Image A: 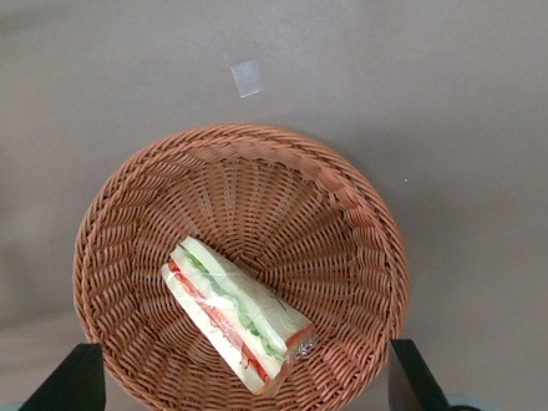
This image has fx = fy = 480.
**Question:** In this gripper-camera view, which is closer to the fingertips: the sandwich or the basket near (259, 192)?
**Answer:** The sandwich.

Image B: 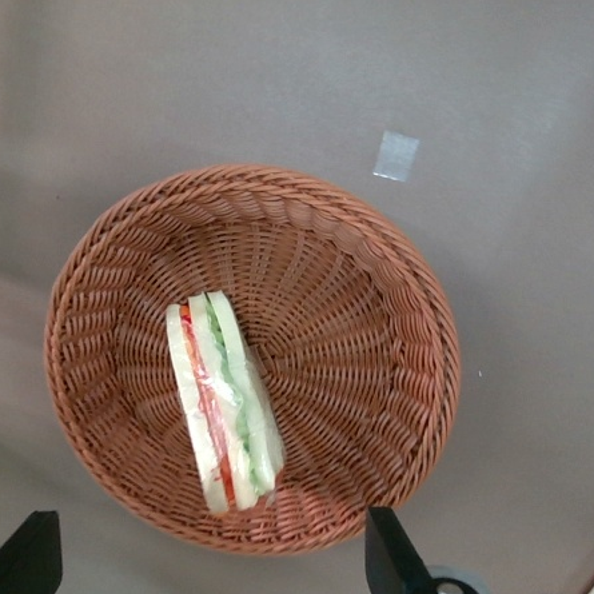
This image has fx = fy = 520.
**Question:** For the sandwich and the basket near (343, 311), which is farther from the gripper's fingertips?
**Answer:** The basket.

